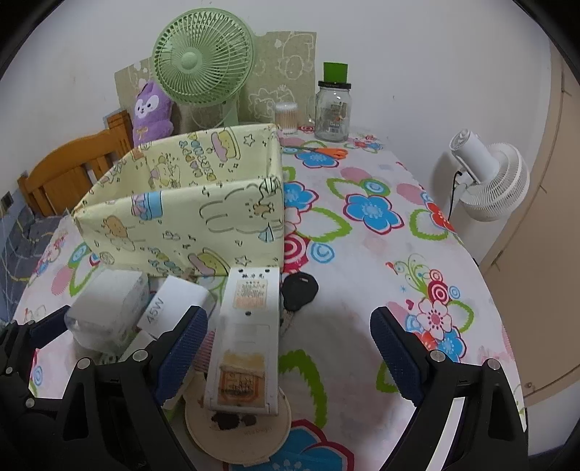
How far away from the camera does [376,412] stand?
0.118 m

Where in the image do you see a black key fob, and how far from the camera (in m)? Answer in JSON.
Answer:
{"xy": [299, 290], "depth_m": 0.192}

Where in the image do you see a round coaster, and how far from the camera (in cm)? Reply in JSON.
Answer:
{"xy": [235, 430], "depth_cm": 10.7}

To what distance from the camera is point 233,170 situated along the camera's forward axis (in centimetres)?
27.8

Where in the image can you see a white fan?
(488, 181)

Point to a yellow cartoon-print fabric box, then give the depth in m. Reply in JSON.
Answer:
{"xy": [188, 220], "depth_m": 0.150}

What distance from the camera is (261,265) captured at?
195mm

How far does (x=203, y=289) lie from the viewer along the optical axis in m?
0.169

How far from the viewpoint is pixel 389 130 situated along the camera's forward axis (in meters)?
0.554

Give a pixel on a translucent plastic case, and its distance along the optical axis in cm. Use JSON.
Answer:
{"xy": [109, 308], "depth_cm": 13.8}

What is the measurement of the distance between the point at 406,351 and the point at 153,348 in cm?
9.9

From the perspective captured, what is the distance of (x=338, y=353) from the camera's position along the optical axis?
0.154m

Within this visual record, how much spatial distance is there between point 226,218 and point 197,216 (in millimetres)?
21

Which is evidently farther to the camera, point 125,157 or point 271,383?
point 125,157

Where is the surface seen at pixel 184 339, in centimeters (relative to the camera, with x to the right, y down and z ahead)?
(-4.5, 3.9, 8.4)

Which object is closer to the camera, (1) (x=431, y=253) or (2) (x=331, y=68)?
(1) (x=431, y=253)

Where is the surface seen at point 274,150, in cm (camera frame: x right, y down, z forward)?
(-1.1, -8.4, 17.8)

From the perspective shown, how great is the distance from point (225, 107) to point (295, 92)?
0.656 ft

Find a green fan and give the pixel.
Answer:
(203, 57)

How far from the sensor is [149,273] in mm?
193

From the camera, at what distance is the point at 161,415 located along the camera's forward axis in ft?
0.138

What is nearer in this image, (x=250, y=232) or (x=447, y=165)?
(x=250, y=232)

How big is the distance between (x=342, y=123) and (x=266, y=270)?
39.3 cm
